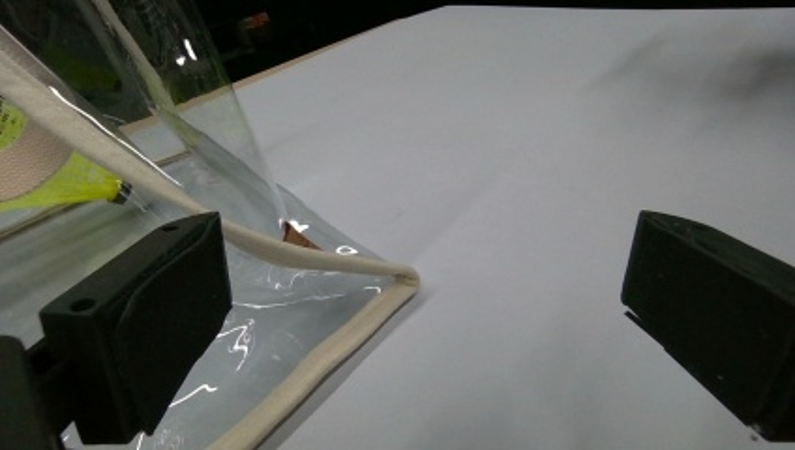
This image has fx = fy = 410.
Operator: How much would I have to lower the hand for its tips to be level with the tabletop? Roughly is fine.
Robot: Roughly 6 centimetres
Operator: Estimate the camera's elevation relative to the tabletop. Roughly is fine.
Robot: Roughly 13 centimetres
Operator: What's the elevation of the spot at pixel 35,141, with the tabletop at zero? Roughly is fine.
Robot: Roughly 7 centimetres
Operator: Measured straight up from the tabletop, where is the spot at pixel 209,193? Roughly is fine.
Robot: Roughly 0 centimetres
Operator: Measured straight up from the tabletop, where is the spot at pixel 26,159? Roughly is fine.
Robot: Roughly 7 centimetres
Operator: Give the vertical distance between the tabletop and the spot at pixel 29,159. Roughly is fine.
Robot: Roughly 7 centimetres
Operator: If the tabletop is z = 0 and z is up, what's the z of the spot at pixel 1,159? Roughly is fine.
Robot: Roughly 7 centimetres
